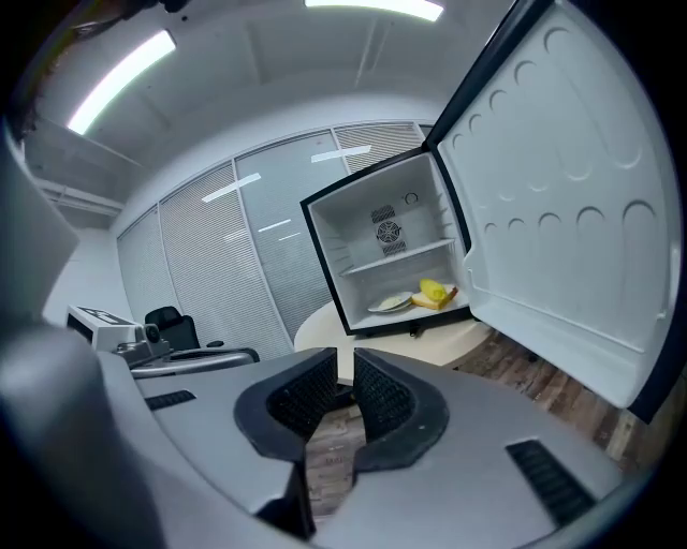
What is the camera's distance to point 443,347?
0.321m

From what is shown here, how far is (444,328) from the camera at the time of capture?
381 mm

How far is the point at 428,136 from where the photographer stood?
27.1cm

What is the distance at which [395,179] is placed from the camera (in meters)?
0.429

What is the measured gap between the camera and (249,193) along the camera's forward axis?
4.488ft

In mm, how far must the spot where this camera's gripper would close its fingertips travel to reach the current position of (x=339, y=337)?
502

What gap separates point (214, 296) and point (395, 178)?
1767 millimetres

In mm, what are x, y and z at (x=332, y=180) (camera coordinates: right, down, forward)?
(-117, -864, 1462)

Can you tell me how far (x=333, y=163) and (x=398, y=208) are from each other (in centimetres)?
127.3

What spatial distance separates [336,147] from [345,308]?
169.6 cm

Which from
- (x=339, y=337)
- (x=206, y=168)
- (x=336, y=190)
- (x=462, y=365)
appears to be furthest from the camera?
(x=206, y=168)

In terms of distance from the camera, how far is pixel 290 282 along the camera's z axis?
4.665ft

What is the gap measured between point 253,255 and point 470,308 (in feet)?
5.119

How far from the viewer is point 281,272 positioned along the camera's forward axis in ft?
4.633

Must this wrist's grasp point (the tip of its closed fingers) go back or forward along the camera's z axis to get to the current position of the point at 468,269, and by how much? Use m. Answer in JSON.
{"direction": "forward", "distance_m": 0.166}

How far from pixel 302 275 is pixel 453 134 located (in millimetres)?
1387

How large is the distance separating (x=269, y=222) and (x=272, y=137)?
984 mm

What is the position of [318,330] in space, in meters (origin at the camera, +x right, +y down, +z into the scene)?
(-0.116, 0.276, 0.693)

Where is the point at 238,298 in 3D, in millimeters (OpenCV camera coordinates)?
(-992, 278, 1359)

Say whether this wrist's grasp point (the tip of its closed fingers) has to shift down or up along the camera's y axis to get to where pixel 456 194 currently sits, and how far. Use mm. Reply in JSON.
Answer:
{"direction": "up", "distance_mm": 206}

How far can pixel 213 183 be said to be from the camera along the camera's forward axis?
4.288ft

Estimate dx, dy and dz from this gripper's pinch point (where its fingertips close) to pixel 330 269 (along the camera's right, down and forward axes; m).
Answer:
(-0.035, -0.052, 0.372)

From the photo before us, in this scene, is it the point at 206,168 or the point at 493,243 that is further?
the point at 206,168

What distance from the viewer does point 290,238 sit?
1420 millimetres

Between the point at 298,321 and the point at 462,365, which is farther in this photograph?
the point at 298,321

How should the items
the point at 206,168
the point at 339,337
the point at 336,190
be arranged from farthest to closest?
the point at 206,168, the point at 339,337, the point at 336,190

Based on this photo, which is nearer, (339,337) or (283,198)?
(339,337)
